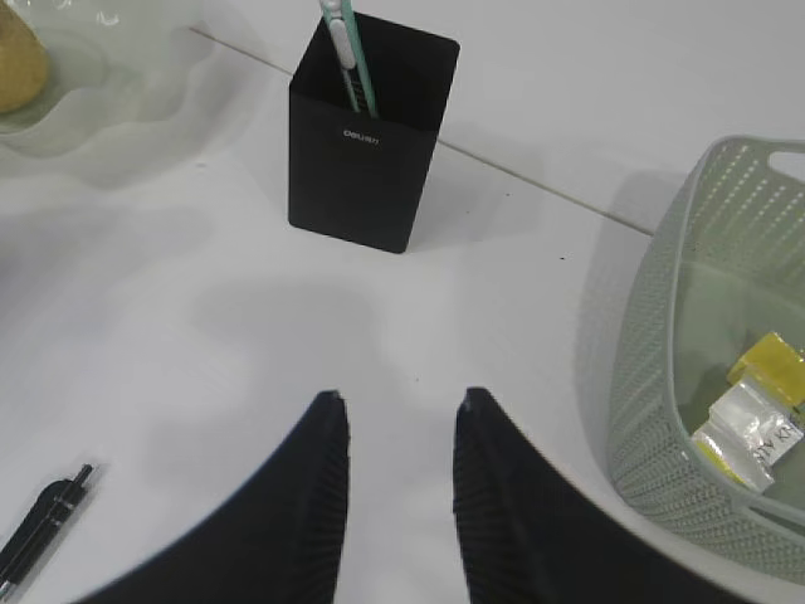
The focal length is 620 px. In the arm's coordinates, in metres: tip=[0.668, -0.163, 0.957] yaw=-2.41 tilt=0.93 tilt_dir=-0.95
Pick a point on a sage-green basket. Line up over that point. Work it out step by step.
Sage-green basket: pixel (720, 282)
Going straight down, the gripper lands at: (333, 525)
Error right in the image ≈ 0.239 m
Error up in the image ≈ 0.146 m
Image right, in the arm's axes = (cos(yaw), sin(yaw)) = (cos(-2.41), sin(-2.41)) = (-0.744, -0.668)
Image up, in the arm's axes = (-sin(yaw), cos(yaw)) = (0.668, -0.744)
Move = error right × image right + error up × image up = 0.239 × (-0.744, -0.668) + 0.146 × (0.668, -0.744) = (-0.080, -0.268) m
New position = tip + move = (0.668, -0.163) + (-0.080, -0.268) = (0.588, -0.431) m
Length of the move = √((-0.080)² + (-0.268)²) = 0.280 m
Lined up before the move (within 0.02 m)? 0.280 ≥ 0.02, so no
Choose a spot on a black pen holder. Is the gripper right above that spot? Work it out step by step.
Black pen holder: pixel (359, 166)
Going straight down, the gripper lands at: (333, 525)
Error right in the image ≈ 0.002 m
Error up in the image ≈ 0.167 m
Image right, in the arm's axes = (cos(yaw), sin(yaw)) = (cos(-2.41), sin(-2.41)) = (-0.744, -0.668)
Image up, in the arm's axes = (-sin(yaw), cos(yaw)) = (0.668, -0.744)
Move = error right × image right + error up × image up = 0.002 × (-0.744, -0.668) + 0.167 × (0.668, -0.744) = (0.110, -0.126) m
New position = tip + move = (0.668, -0.163) + (0.110, -0.126) = (0.778, -0.289) m
Length of the move = √(0.110² + (-0.126)²) = 0.167 m
Lined up (within 0.02 m)? 0.167 ≥ 0.02, so no
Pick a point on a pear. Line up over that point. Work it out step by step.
Pear: pixel (23, 55)
Going straight down, the gripper lands at: (333, 525)
Error right in the image ≈ -0.194 m
Error up in the image ≈ 0.257 m
Image right, in the arm's axes = (cos(yaw), sin(yaw)) = (cos(-2.41), sin(-2.41)) = (-0.744, -0.668)
Image up, in the arm's axes = (-sin(yaw), cos(yaw)) = (0.668, -0.744)
Move = error right × image right + error up × image up = -0.194 × (-0.744, -0.668) + 0.257 × (0.668, -0.744) = (0.316, -0.062) m
New position = tip + move = (0.668, -0.163) + (0.316, -0.062) = (0.984, -0.225) m
Length of the move = √(0.316² + (-0.062)²) = 0.322 m
Lined up before the move (within 0.02 m)? 0.322 ≥ 0.02, so no
